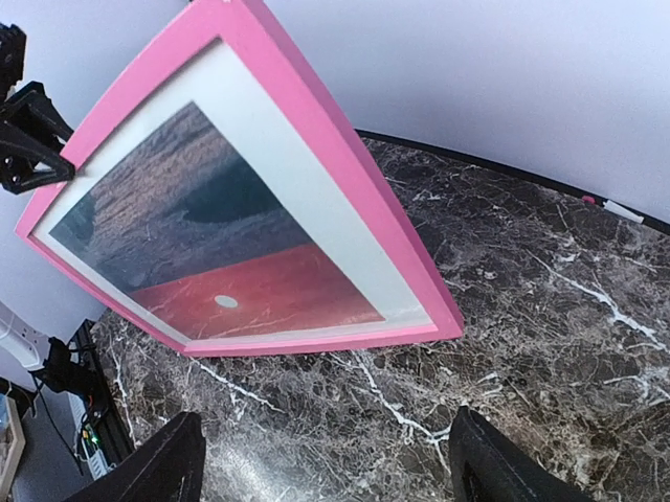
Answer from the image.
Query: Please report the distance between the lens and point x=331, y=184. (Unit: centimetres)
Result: 20.4
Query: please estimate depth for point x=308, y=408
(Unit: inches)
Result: 16.3
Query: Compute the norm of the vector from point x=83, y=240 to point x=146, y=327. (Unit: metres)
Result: 0.175
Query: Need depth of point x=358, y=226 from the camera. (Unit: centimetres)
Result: 22.6
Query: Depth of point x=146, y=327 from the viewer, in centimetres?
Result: 44.5
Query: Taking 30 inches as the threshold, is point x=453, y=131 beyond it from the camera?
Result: no
